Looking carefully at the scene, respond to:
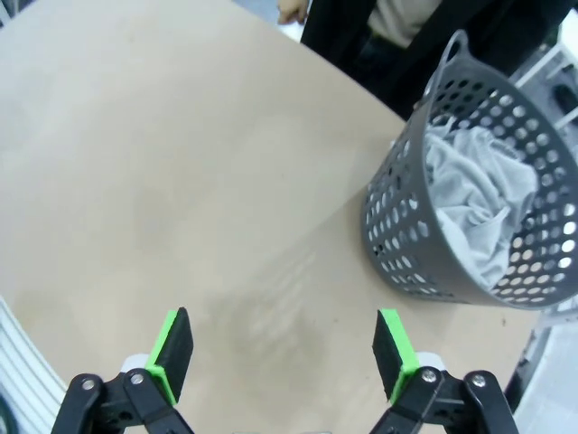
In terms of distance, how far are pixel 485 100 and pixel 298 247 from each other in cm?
28.3

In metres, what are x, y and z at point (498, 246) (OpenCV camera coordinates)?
(0.241, 0.022, 0.323)

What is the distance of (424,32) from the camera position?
0.46m

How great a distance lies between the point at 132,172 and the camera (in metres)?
0.38

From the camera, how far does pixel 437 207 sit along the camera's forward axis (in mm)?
321

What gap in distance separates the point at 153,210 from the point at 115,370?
198 millimetres

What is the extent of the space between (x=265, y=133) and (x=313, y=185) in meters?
0.10

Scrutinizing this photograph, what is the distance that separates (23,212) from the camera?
1.118ft

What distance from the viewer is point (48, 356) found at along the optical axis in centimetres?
30.4

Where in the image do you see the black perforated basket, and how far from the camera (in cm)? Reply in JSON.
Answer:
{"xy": [424, 245], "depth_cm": 24.5}

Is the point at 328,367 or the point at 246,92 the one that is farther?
the point at 246,92

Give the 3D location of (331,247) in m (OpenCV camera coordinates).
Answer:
(0.052, 0.024, 0.397)

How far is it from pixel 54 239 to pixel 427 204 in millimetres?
417

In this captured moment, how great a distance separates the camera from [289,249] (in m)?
0.39

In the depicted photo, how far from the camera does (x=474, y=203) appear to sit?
30.9cm

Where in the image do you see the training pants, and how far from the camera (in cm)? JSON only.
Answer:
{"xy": [471, 206], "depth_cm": 30.9}

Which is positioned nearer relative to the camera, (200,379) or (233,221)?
(200,379)

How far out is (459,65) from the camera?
0.28m
